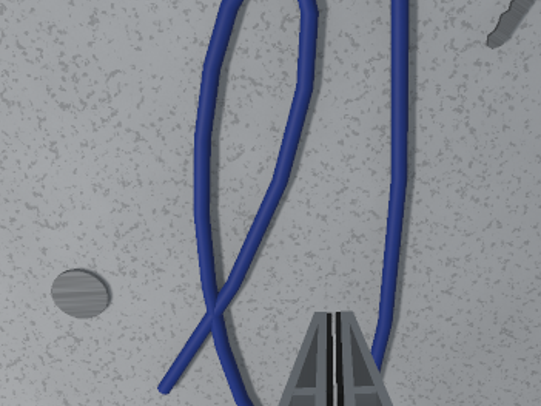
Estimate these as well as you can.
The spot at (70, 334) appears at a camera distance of 25.5 cm.
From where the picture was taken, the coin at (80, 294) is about 24.3 cm away.
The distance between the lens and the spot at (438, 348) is 23.7 cm.
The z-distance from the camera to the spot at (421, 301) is 22.9 cm.
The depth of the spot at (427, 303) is 22.9 cm.
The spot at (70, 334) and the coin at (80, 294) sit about 2.3 cm from each other.
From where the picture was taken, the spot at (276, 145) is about 20.8 cm away.
